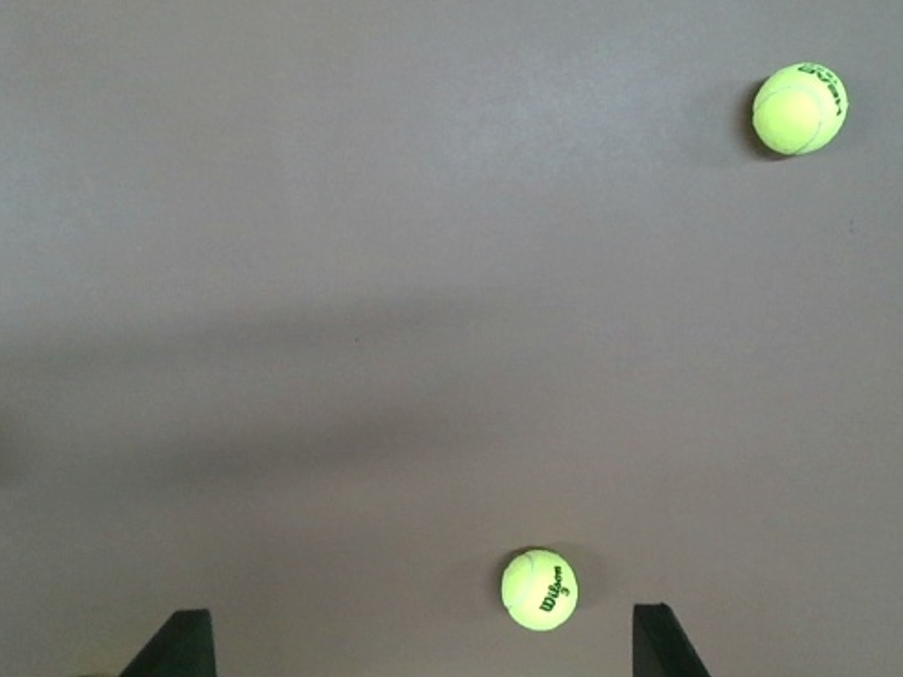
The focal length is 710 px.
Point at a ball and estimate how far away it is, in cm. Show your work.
Position in the image: (800, 105)
Edge pixels: (753, 108), (846, 108)
Apparent size = 846 - 753 = 93 px
Physical size ≈ 6.6 cm
Depth = focal length * physical size / apparent size = 710 * 6.6 / 93 = 50.4 cm
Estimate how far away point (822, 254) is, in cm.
60.0
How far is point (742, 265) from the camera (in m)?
0.602
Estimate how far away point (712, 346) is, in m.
0.618
